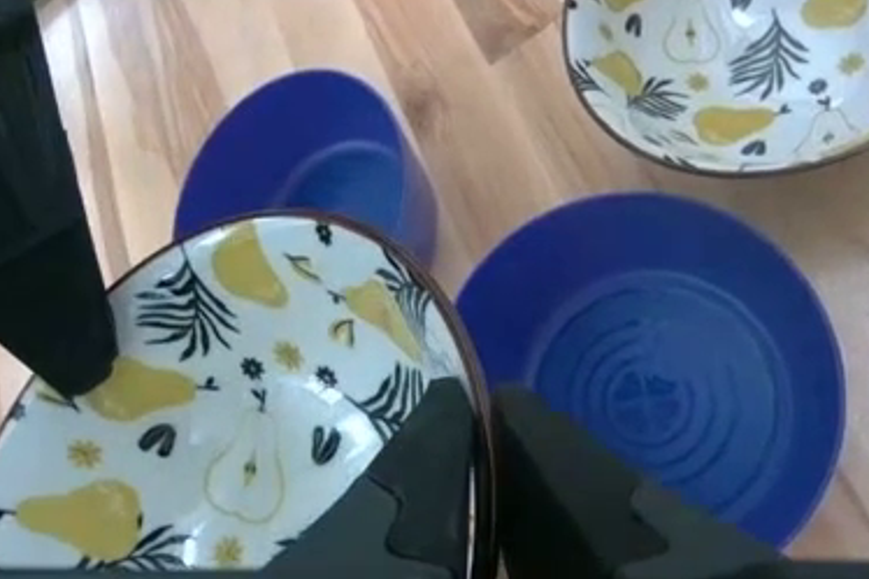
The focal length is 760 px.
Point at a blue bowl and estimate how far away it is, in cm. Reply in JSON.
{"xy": [637, 305], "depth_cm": 26.3}
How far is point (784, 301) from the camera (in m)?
0.214
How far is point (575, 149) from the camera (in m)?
0.295
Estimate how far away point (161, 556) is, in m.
0.162
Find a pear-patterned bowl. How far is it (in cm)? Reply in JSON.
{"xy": [291, 333], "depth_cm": 15.8}
